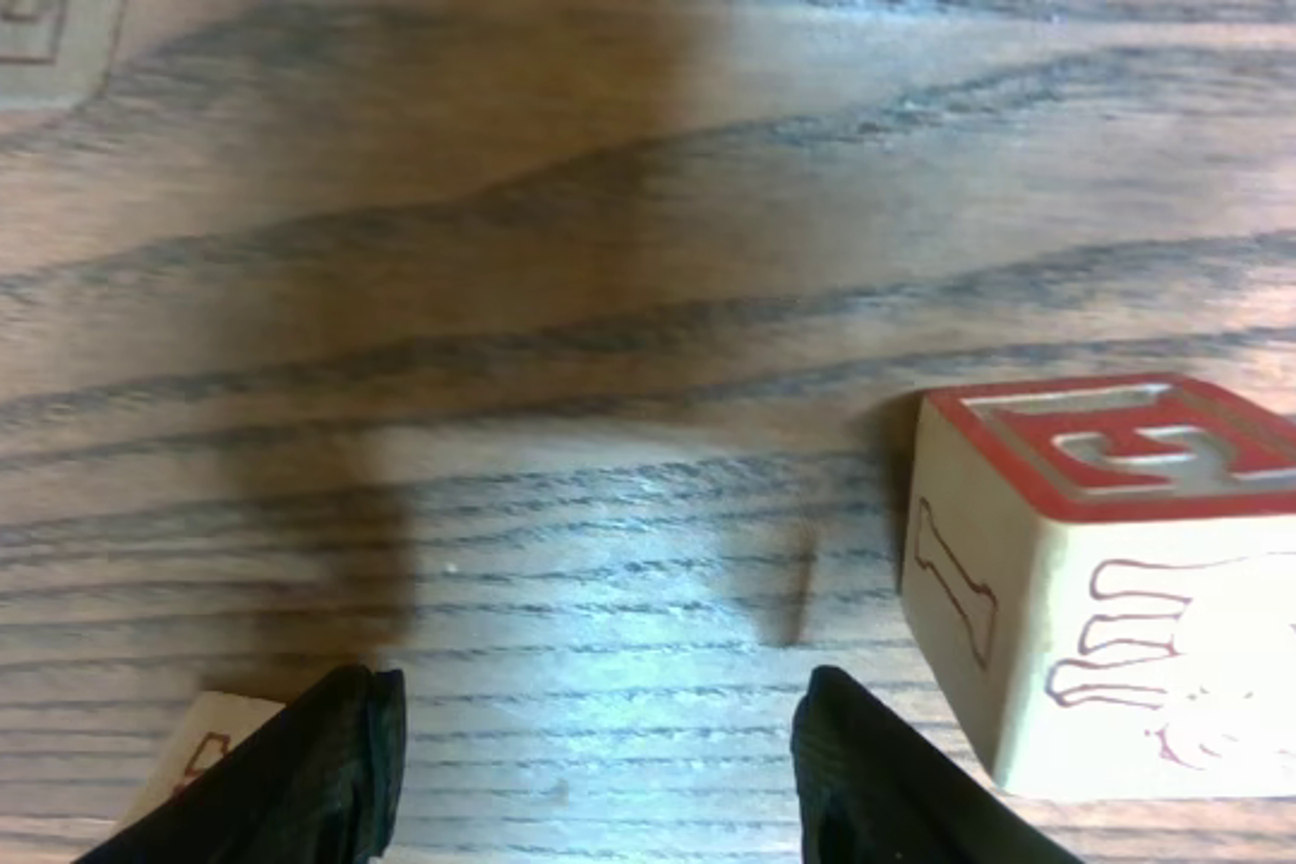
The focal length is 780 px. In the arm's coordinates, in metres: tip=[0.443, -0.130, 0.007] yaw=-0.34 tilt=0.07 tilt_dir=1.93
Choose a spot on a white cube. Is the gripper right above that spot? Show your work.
White cube: pixel (1122, 574)
Where the gripper would land: (568, 648)
Offset right in the picture ~ 0.047 m
Offset up in the picture ~ 0.033 m
Picture right, in the arm's axes = (cos(yaw), sin(yaw)) = (cos(-0.34), sin(-0.34)) = (0.943, -0.333)
Picture up, in the arm's axes = (-sin(yaw), cos(yaw)) = (0.333, 0.943)
Move = offset right * picture right + offset up * picture up = 0.047 * (0.943, -0.333) + 0.033 * (0.333, 0.943) = (0.055, 0.015) m
New position = tip + move = (0.443, -0.130) + (0.055, 0.015) = (0.498, -0.115) m
Distance to move = sqrt(0.055**2 + 0.015**2) = 0.057 m
Lined up (within 0.02 m)? 0.057 >= 0.02, so no
